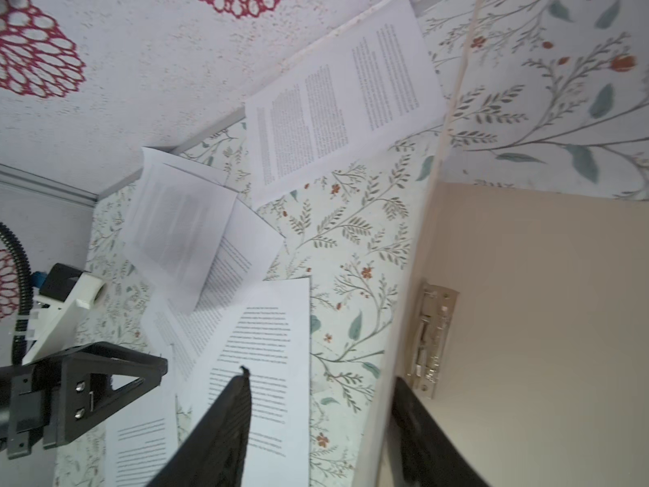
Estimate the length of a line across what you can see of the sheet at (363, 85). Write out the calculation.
Real size ≈ 29.5 cm
Edges: (247, 138), (428, 56)
Size in the image = √((428 - 247)² + (138 - 56)²) = 199 px
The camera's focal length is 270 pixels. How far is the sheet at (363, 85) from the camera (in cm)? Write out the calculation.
Distance from the camera = focal length · real size / size in the image = 270 · 29.5 / 199 = 40.0 cm
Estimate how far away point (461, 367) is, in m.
0.253
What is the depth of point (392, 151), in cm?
33.5
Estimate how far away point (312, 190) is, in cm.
38.3
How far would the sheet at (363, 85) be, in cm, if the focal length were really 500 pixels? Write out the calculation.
Distance from the camera = focal length · real size / size in the image = 500 · 29.5 / 199 = 74.1 cm
